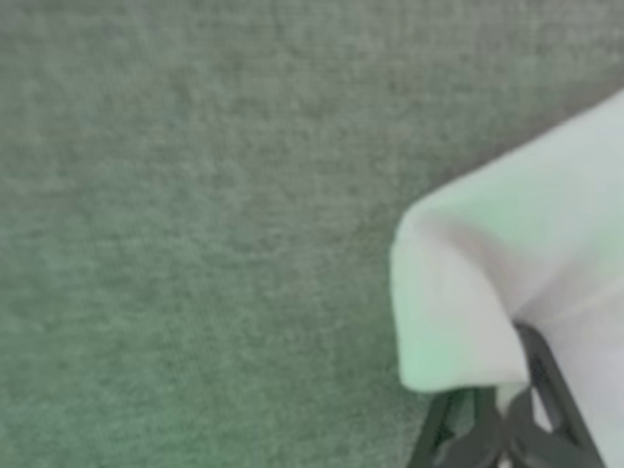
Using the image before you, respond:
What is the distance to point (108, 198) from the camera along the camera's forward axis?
8.8 cm

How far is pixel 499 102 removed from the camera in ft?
0.255

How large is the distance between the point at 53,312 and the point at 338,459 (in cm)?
4.1

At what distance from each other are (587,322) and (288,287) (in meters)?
0.044

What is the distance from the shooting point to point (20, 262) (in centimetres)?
9.2

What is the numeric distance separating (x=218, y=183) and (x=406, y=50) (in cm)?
2.8

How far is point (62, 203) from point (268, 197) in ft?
0.079

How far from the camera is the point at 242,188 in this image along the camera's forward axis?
0.279 feet

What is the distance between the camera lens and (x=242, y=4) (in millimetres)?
80

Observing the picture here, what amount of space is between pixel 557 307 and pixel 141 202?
0.057 metres

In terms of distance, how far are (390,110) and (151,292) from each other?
3.7 centimetres

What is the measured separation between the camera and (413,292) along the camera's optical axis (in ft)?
0.276

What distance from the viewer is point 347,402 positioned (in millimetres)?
91

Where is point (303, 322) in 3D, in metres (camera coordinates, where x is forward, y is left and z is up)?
(0.089, 0.001, -0.011)

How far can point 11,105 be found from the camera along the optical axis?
0.286ft

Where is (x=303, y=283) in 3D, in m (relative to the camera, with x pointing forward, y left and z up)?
(0.087, 0.001, -0.006)

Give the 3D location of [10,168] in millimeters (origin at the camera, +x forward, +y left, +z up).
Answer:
(89, 34, 8)

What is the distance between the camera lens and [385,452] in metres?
0.093
